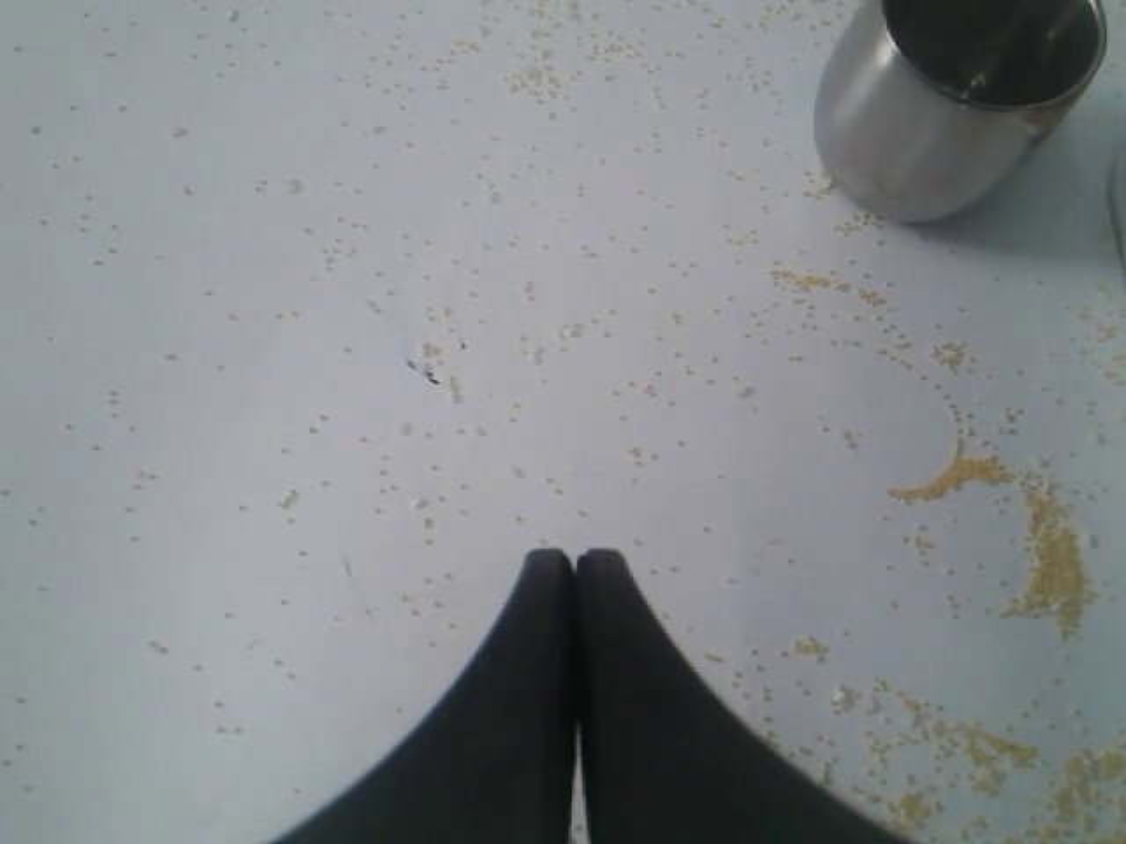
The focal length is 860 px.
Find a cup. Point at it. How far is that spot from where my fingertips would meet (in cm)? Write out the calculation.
Where the fingertips would meet: pixel (573, 614), depth ≈ 12.0 cm
Cup: pixel (942, 104), depth ≈ 25.1 cm
Ahead = object depth - fingertip depth = 25.1 - 12.0 = 13.1 cm
Right of the fingertips ≈ 10.8 cm
Down from the fingertips ≈ -11.2 cm
Distance = √(ahead² + right² + down²) = √(13.1² + 10.8² + (-11.2)²) = 20.3 cm
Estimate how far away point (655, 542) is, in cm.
27.8
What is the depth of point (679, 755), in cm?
7.0
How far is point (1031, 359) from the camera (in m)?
0.30
